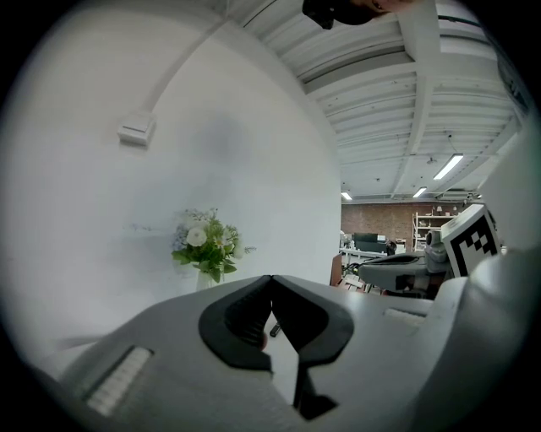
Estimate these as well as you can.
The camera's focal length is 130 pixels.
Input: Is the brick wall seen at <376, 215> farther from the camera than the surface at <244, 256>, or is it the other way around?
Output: The brick wall seen at <376, 215> is deeper.
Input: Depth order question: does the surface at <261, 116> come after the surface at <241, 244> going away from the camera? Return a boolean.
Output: true
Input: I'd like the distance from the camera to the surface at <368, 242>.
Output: I'd estimate 2.89 m.
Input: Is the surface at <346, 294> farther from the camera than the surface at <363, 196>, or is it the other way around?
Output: The surface at <363, 196> sits farther back.
